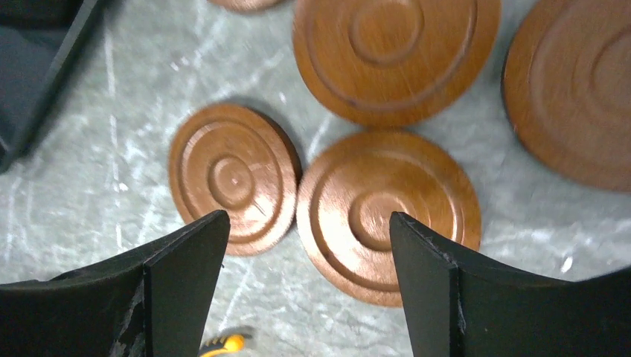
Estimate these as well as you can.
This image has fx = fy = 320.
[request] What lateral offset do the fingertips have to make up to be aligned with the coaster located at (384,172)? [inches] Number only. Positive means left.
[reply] -1.7
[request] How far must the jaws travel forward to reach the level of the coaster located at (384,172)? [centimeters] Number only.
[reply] 4.1
